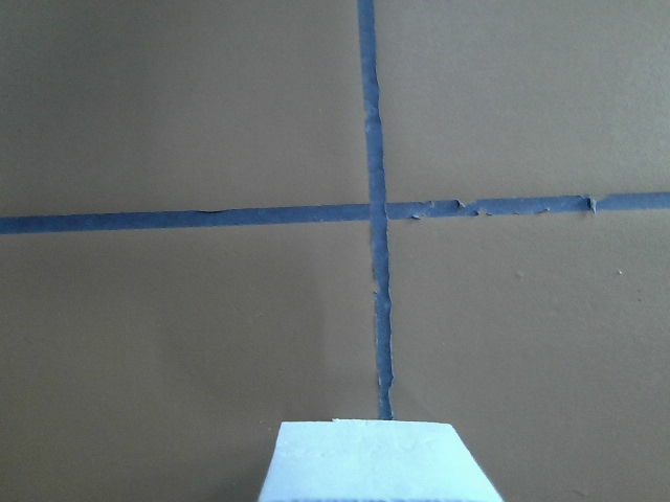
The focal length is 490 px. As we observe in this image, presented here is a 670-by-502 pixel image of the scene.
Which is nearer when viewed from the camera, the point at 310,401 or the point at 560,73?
the point at 310,401

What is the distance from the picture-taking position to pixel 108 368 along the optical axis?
269 mm

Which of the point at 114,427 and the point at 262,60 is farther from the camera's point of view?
the point at 262,60

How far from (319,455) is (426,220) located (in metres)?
0.146

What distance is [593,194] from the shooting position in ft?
0.940

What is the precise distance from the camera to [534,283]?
0.919 feet

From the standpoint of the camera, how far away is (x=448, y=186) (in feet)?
0.934

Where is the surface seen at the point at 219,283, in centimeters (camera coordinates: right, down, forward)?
(-6.6, 1.7, 27.5)

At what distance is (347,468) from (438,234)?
0.475ft

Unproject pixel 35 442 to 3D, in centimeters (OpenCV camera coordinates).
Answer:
(-16.3, 10.3, 26.3)

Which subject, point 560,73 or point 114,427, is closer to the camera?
point 114,427

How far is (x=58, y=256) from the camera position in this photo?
0.274 meters

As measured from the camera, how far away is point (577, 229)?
0.932 ft

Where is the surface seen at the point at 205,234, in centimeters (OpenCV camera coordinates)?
(-7.4, -1.1, 27.8)

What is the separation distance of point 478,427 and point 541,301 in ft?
0.261

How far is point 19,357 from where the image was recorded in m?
0.268

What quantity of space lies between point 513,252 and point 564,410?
3.66 inches

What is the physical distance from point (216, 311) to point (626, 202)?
0.247 m

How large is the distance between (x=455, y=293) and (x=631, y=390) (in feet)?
0.373

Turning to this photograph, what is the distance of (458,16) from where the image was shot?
0.969 ft

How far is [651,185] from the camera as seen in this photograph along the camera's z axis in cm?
28.8
